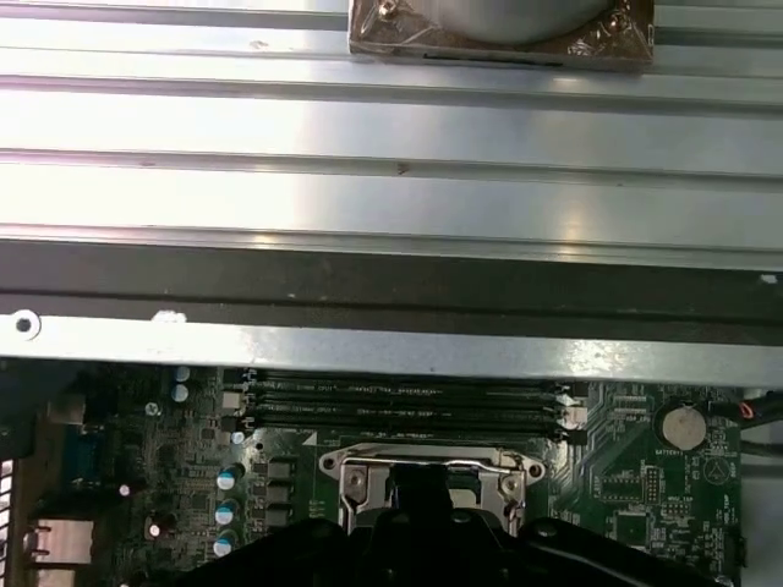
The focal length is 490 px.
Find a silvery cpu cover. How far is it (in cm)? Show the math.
Position in the image: (582, 33)
Edges: (350, 34), (652, 34)
Size in the image = 652 − 350 = 302 px
Real size ≈ 15.7 cm
Depth = focal length × real size / size in the image = 490 × 15.7 / 302 = 25.5 cm
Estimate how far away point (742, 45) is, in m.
0.26
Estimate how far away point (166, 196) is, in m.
0.25
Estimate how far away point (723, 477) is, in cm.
22.2
